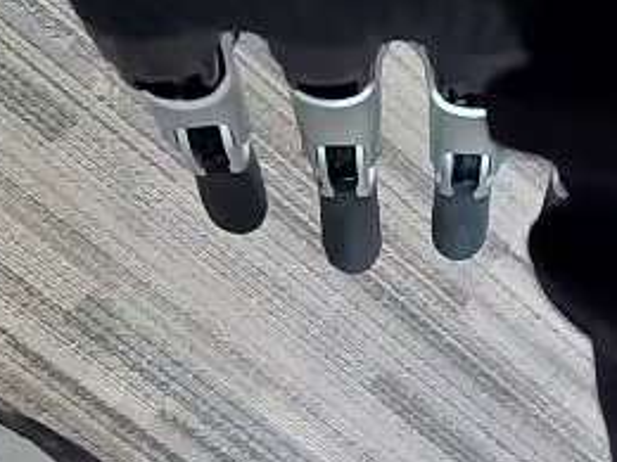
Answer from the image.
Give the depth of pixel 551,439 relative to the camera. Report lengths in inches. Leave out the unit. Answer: 23.2
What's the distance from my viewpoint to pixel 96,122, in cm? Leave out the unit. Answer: 59.5
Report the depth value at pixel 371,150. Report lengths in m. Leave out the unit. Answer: 0.174
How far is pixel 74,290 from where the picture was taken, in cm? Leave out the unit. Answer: 55.0
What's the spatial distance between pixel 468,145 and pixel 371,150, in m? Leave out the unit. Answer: 0.031
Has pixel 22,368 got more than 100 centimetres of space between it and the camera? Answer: No.
